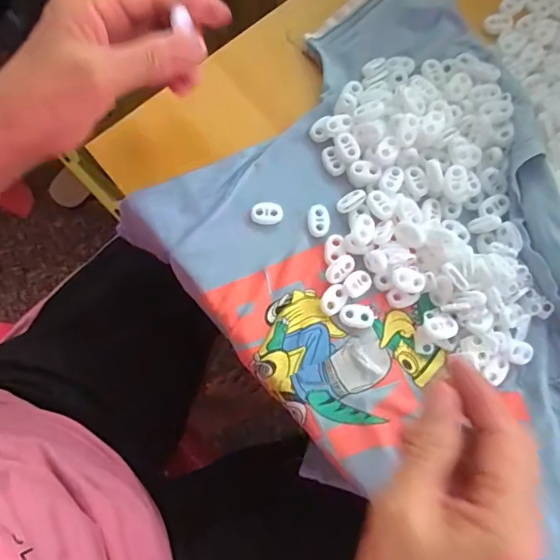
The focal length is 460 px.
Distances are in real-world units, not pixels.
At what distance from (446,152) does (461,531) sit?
241 mm

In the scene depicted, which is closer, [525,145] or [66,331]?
[525,145]

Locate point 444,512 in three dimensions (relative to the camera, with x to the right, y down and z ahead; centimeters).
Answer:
(7.1, 10.0, 19.9)

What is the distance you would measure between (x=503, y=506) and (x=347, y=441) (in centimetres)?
11.5

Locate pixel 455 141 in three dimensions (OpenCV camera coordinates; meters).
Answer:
(0.121, -0.095, 0.321)

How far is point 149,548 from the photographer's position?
34.8 centimetres

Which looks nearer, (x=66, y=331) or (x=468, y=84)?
(x=468, y=84)

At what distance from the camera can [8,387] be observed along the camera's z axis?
1.332ft

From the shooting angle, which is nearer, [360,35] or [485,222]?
[485,222]

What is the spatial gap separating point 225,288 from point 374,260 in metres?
0.103

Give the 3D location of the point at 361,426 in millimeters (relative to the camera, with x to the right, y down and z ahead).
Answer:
(52, 94, 298)

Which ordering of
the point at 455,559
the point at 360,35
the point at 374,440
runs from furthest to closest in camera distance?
the point at 360,35 → the point at 374,440 → the point at 455,559

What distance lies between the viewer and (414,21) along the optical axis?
1.167 ft

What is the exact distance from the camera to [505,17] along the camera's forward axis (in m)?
0.363

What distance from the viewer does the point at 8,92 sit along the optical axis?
0.840 ft

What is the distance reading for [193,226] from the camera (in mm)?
330

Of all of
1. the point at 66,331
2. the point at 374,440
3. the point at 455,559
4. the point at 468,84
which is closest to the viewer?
the point at 455,559

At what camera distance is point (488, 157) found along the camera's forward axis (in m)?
0.321

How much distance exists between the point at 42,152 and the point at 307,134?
17.9 centimetres

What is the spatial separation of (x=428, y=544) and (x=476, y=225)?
205mm

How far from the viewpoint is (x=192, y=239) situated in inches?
12.88

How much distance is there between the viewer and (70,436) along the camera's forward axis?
37.1 cm

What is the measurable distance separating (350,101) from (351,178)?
58 millimetres
